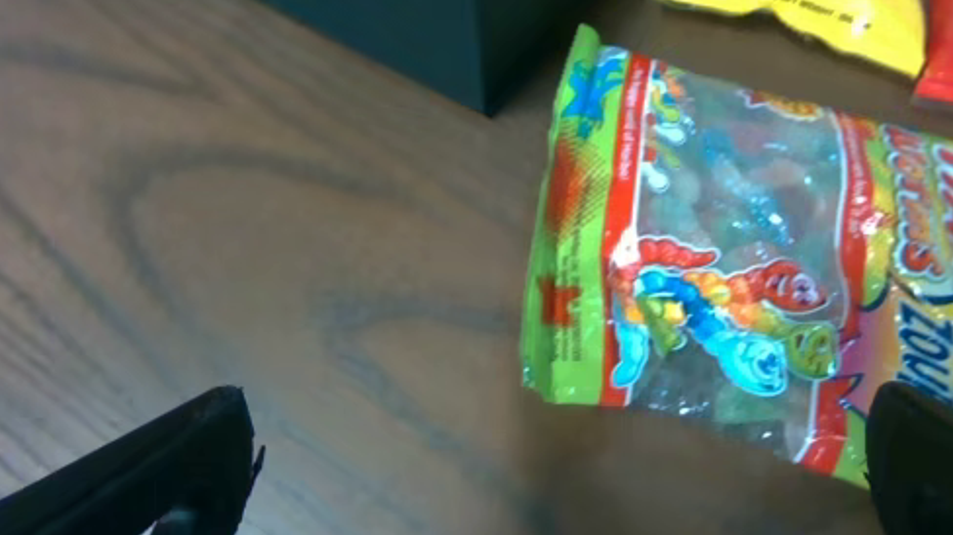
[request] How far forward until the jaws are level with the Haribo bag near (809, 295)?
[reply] 0.081 meters
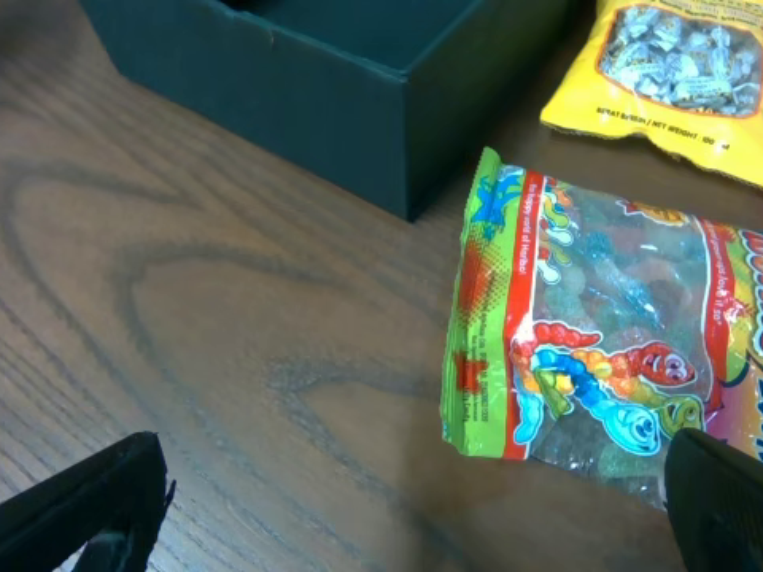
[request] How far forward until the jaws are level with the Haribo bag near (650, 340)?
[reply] 0.084 meters
